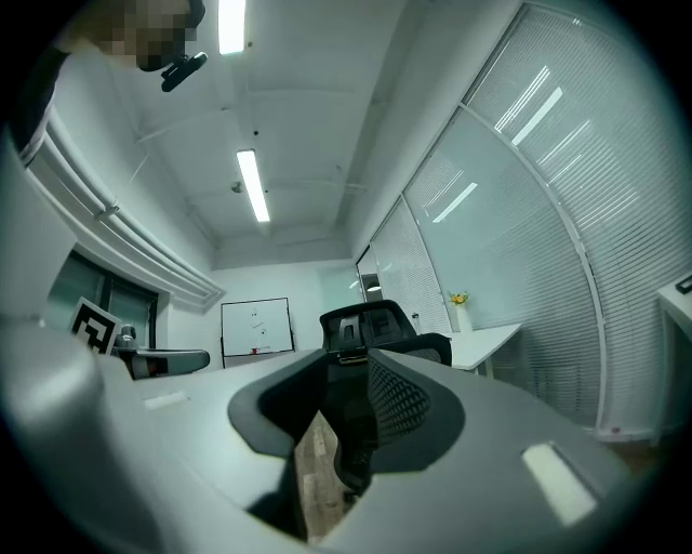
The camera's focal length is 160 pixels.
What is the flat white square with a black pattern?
It is a printed black-and-white marker, like those used for tracking.
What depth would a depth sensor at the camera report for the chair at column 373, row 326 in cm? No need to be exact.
The chair at column 373, row 326 sits about 52 centimeters away.
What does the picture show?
A fisheye view from a gripper shows an office room with a black chair, a whiteboard, a white table with flowers in a vase, glass partitions with blinds, and part of a person at the top left.
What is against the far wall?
It is a whiteboard with a dark frame.
